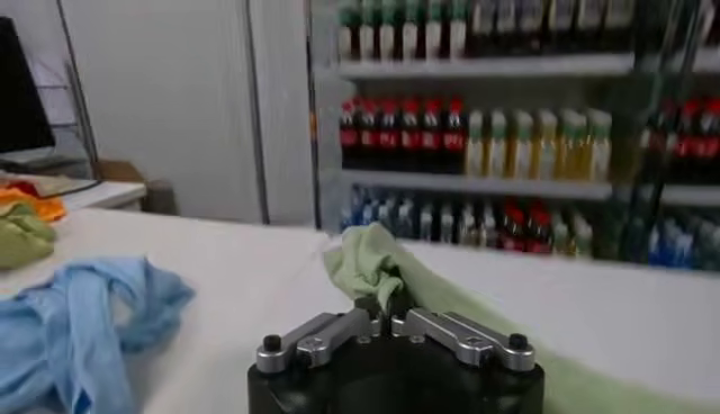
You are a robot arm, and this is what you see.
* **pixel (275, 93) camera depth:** 1.962 m
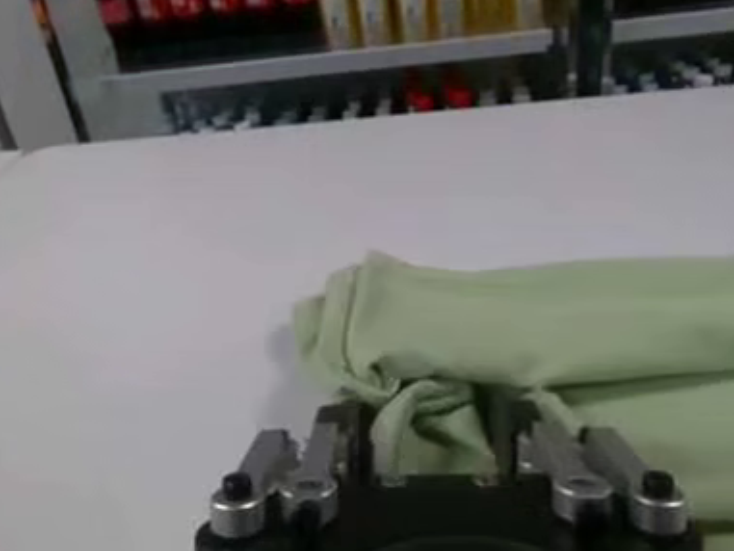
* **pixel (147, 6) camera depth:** 1.218 m
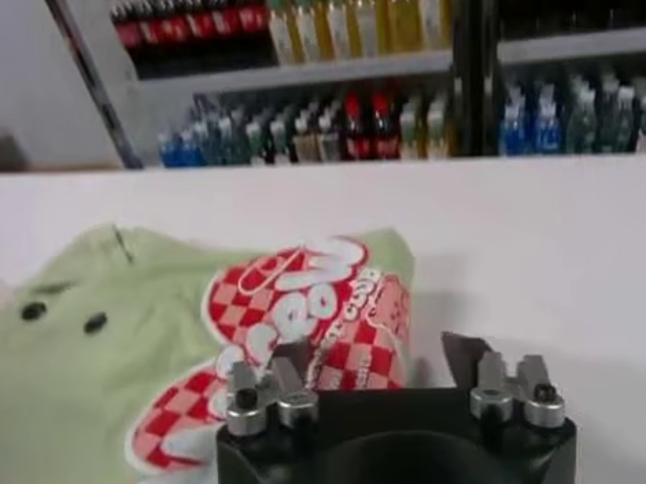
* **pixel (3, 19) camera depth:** 2.053 m
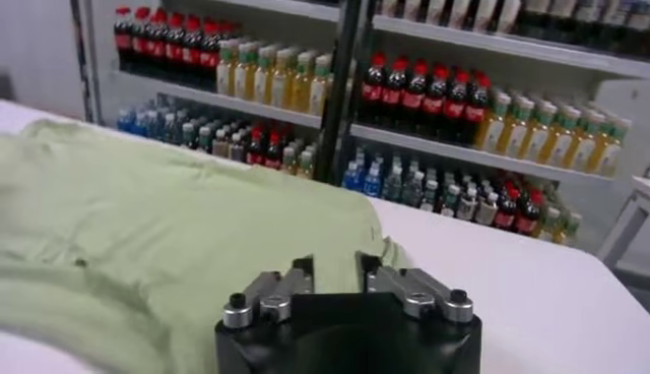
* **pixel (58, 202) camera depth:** 0.375 m
